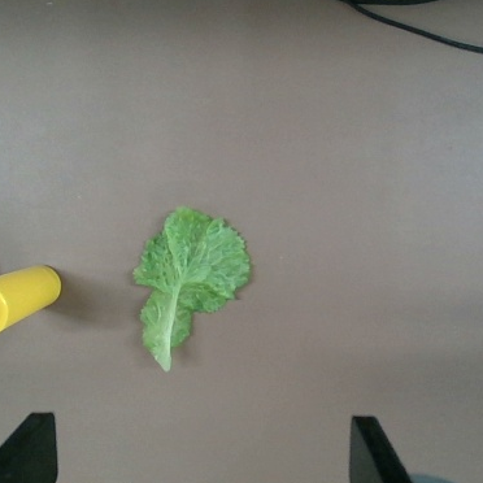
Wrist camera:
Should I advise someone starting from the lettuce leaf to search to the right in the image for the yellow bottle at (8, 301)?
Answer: no
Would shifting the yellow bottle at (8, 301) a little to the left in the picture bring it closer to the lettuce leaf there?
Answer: no
